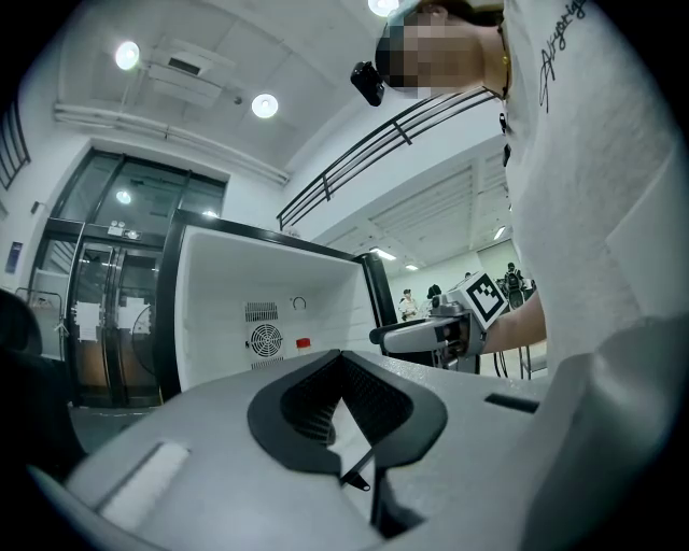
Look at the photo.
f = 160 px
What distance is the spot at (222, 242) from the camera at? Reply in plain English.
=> Maybe 20 centimetres.
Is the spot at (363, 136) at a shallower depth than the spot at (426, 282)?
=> yes
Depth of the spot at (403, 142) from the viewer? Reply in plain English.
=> Looks like 182 centimetres.
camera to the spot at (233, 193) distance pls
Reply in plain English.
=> About 288 centimetres from the camera.
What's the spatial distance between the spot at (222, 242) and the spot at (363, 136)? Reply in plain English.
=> It's about 333 centimetres.
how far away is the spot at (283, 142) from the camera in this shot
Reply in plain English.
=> Maybe 313 centimetres.
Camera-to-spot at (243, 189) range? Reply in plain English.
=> It's about 307 centimetres away.
